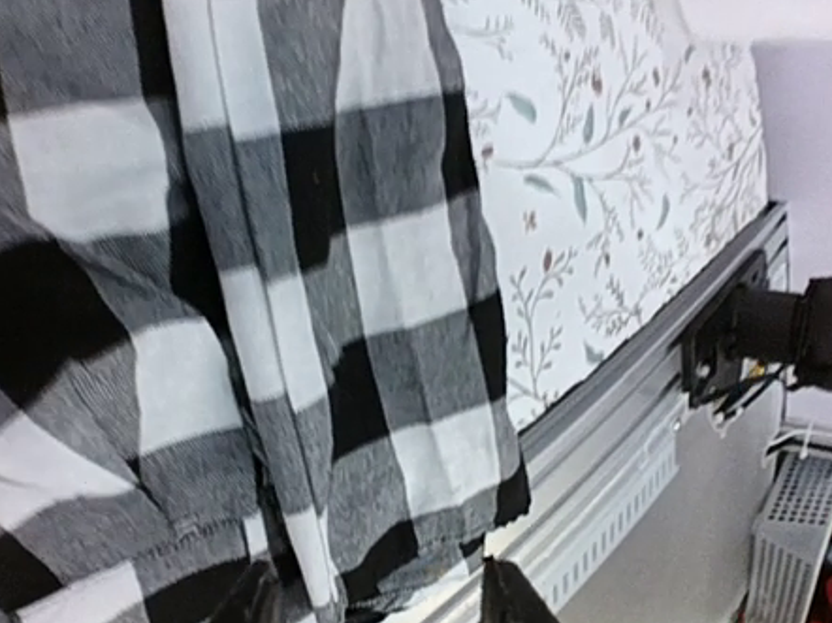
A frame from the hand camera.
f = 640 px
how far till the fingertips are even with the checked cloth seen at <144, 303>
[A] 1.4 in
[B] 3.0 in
B
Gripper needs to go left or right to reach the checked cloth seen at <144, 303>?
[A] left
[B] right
A
